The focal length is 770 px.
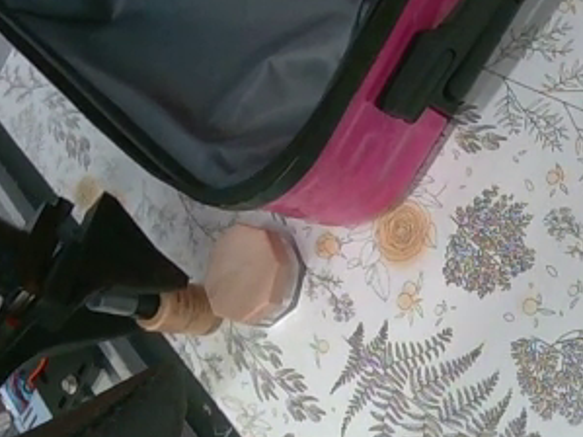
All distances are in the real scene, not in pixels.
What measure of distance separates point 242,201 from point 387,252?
0.112 m

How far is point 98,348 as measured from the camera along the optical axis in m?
0.634

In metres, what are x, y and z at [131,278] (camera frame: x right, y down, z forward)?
(-0.095, 0.037, 0.476)

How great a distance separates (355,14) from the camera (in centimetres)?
48.0

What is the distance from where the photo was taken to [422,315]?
1.466 feet

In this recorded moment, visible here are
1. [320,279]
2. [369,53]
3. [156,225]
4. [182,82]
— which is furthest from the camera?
[156,225]

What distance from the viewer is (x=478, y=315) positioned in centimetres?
42.2

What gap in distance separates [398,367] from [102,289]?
17.8cm

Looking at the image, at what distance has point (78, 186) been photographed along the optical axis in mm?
699

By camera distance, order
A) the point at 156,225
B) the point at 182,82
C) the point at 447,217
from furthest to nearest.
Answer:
the point at 156,225
the point at 182,82
the point at 447,217

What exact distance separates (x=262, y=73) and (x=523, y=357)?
0.805ft

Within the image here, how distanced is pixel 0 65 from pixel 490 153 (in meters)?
0.631

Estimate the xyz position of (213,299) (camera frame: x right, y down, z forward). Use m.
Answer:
(-0.051, 0.055, 0.523)

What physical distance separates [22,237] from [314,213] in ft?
0.528

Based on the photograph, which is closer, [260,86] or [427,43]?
[427,43]

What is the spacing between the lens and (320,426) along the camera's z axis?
1.571ft

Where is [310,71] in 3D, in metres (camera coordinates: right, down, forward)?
(0.014, -0.092, 0.494)

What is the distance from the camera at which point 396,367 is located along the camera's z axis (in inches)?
17.76

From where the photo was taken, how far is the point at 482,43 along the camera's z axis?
1.388 ft

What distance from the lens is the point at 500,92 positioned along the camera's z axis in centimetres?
44.3

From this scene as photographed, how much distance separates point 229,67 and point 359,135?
6.82 inches

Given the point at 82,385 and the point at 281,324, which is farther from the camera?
the point at 82,385

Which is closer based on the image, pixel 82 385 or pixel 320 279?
pixel 320 279
